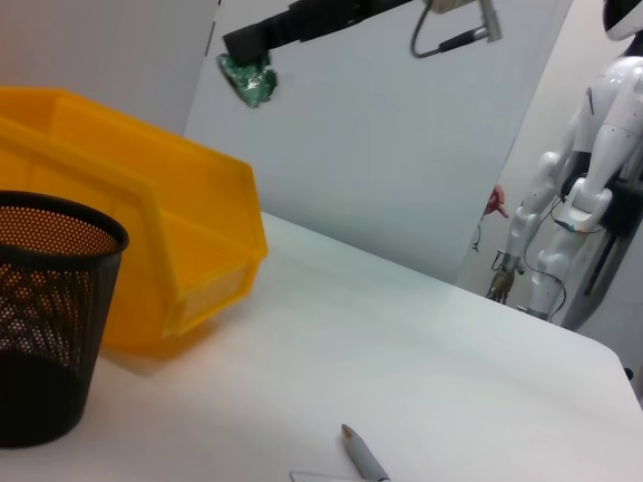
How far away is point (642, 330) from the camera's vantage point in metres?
1.953

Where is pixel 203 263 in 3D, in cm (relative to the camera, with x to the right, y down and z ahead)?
(-9.3, 1.8, 53.0)

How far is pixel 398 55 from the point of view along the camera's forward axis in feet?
2.734

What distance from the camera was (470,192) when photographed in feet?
2.802

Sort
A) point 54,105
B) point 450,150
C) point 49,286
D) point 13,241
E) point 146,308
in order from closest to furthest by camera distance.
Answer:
point 49,286 → point 13,241 → point 146,308 → point 54,105 → point 450,150

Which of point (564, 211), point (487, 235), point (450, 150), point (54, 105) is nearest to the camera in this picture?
point (54, 105)

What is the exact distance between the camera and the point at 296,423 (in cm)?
43.0

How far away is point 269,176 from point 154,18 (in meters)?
0.259

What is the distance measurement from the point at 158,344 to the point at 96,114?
7.94 inches

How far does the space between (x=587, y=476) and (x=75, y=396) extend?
35.4cm

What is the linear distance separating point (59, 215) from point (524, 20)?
614mm

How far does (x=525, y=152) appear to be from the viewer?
244.7 cm

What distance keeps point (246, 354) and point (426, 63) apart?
48.2cm

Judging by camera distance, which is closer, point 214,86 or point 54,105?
point 54,105

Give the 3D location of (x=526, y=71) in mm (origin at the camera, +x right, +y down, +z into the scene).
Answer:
(240, -198, 807)

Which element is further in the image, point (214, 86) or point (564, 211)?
point (564, 211)

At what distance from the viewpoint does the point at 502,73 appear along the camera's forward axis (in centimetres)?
81.3

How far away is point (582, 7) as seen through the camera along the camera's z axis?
229.5cm

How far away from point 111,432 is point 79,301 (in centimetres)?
8.5

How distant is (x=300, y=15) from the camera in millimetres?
470

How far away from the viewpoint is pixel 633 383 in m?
1.978

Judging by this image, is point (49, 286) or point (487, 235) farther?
point (487, 235)

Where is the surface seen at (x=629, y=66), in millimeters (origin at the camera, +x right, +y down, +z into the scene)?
(794, -452, 1793)
